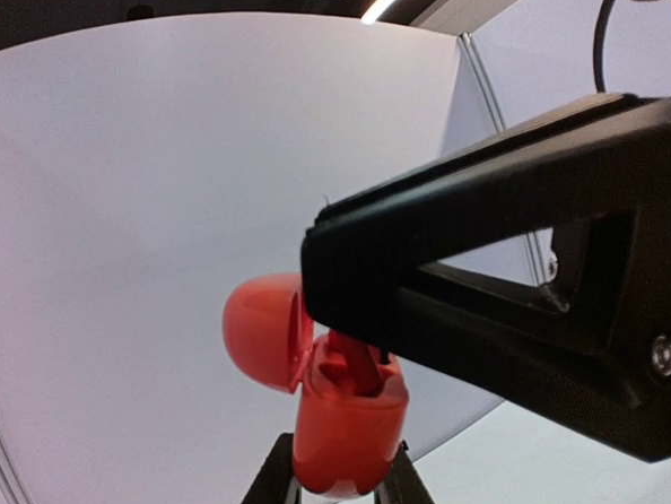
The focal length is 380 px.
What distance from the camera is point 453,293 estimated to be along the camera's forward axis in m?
0.07

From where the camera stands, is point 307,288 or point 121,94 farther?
point 121,94

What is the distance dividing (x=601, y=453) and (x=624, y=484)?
0.305 ft

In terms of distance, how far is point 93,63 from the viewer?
1.626 feet

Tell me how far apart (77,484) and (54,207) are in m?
0.43

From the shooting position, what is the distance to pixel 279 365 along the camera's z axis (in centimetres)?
6.5

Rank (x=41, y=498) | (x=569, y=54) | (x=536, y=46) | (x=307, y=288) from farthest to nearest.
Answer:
(x=536, y=46) > (x=569, y=54) > (x=41, y=498) > (x=307, y=288)

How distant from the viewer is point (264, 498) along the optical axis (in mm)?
64

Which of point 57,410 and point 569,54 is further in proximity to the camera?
point 569,54

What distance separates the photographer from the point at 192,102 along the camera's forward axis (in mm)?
570

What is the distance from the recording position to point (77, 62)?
1.587 ft

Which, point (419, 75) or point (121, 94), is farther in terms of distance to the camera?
point (419, 75)

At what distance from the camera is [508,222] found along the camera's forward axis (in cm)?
4.7

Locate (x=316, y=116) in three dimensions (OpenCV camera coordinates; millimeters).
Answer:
(-34, -246, 671)

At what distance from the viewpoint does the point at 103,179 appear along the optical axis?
0.50m

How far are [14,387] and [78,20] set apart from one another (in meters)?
2.21

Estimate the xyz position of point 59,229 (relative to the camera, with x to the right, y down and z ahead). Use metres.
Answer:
(-0.410, -0.032, 0.470)

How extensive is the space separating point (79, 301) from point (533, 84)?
1.03 m

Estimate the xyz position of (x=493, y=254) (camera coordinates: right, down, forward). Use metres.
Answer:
(0.370, 0.007, 0.853)

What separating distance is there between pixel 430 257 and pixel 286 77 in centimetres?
68.7

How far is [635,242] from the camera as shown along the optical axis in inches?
1.75

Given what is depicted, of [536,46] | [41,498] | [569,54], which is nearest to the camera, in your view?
[41,498]

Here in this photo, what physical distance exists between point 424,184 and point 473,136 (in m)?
0.91
